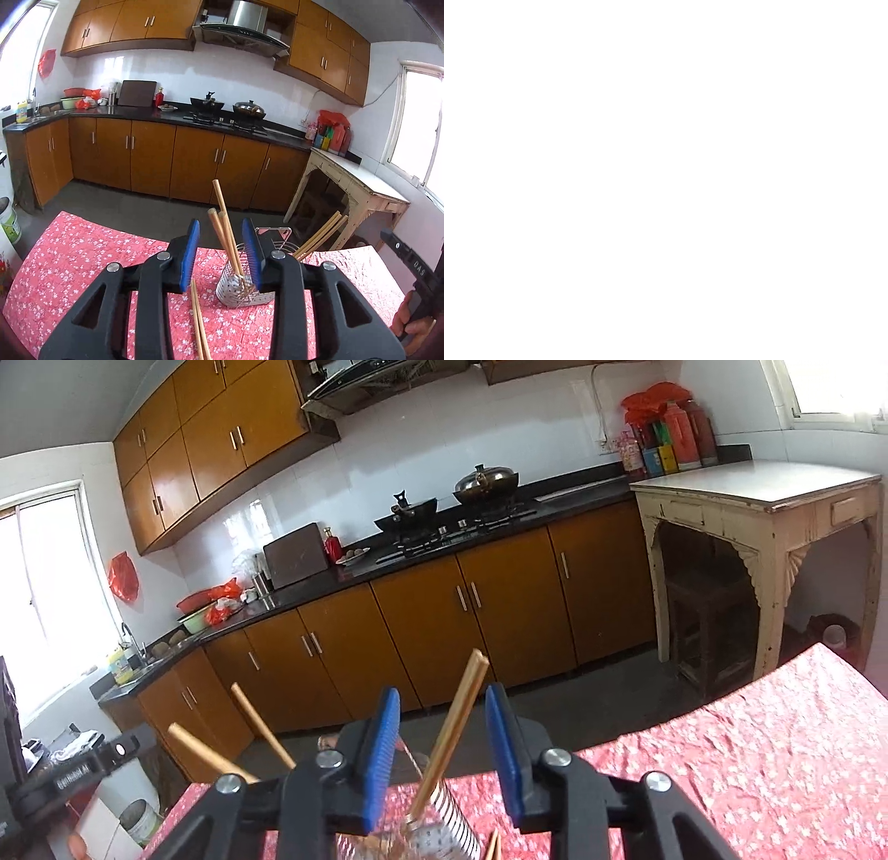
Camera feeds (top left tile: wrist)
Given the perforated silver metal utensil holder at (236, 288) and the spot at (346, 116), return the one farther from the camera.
spot at (346, 116)
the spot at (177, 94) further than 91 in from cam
no
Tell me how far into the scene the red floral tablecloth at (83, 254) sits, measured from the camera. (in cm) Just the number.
27.2
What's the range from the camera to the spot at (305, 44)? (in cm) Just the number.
109.1
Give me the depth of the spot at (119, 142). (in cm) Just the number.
123.0
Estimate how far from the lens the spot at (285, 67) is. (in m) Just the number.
1.322
